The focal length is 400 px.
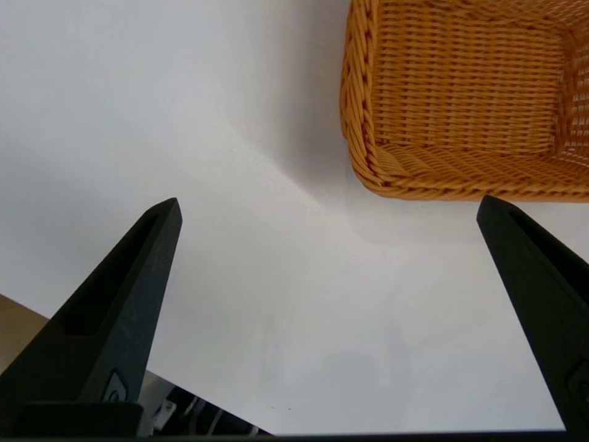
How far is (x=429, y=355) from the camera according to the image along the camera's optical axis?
400 mm

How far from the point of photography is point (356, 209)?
1.154ft

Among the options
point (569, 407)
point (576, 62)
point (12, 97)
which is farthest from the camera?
point (576, 62)

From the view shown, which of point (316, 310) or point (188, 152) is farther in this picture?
point (316, 310)

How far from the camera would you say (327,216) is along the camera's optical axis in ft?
1.129

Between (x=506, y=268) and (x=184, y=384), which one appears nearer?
(x=506, y=268)

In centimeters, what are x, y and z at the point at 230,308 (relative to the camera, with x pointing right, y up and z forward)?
(-5.3, -7.2, 32.8)

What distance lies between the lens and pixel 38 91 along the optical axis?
10.55 inches

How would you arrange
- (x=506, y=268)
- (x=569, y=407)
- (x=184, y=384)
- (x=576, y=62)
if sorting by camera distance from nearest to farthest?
(x=569, y=407), (x=506, y=268), (x=184, y=384), (x=576, y=62)

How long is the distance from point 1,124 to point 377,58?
279mm

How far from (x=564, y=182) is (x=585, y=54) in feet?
0.456

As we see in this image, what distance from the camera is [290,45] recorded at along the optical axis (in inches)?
12.39

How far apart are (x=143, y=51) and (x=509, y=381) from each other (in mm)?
492

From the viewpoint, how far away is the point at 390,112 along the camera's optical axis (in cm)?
34.1

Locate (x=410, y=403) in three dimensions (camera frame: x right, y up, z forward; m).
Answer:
(0.119, -0.187, 0.399)

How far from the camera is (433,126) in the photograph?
1.157ft

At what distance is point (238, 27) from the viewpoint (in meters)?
0.301

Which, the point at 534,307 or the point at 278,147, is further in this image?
the point at 278,147

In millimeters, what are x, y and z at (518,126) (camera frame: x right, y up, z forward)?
(217, 91, 375)

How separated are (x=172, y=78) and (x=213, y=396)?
10.07 inches

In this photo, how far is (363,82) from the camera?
0.264 meters

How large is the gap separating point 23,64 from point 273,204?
194 mm

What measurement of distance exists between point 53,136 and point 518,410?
0.542m
